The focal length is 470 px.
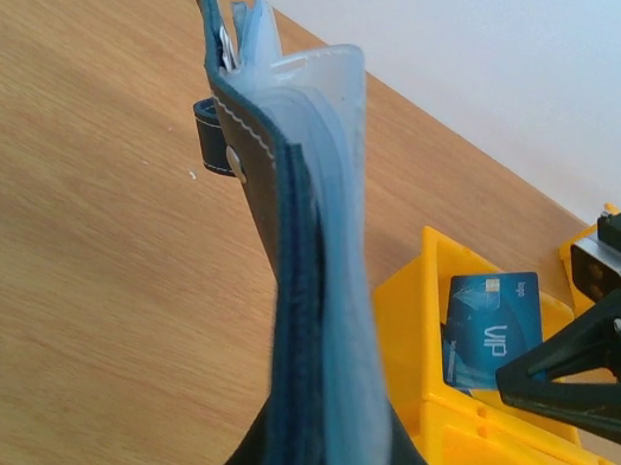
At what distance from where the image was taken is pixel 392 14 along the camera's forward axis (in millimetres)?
517

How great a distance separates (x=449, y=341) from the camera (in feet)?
0.923

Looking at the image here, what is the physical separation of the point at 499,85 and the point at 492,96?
0.016 metres

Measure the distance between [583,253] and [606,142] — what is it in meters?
0.386

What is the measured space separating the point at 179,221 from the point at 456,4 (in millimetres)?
396

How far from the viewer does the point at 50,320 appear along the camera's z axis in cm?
22.8

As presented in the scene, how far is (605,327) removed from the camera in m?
0.225

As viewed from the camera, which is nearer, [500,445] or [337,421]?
[337,421]

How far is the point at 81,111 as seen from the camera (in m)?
0.308

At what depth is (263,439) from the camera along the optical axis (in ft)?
0.206

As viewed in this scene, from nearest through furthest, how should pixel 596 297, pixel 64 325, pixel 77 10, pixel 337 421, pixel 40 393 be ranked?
pixel 337 421 < pixel 40 393 < pixel 64 325 < pixel 596 297 < pixel 77 10

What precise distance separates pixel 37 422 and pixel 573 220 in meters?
0.667

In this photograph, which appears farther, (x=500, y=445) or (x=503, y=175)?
(x=503, y=175)

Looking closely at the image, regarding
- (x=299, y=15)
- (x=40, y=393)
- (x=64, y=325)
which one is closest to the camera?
(x=40, y=393)

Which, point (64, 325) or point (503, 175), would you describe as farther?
point (503, 175)

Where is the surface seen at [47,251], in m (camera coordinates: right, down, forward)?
(-0.137, 0.010, 0.245)

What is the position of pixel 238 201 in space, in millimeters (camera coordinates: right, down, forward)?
(-51, -22, 334)

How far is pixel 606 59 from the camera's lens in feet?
1.651

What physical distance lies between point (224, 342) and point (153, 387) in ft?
0.153

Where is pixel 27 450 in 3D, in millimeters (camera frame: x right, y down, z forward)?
(-117, 90, 195)

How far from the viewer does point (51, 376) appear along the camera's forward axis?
215 millimetres

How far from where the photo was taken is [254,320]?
0.286 m

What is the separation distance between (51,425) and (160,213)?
133 mm
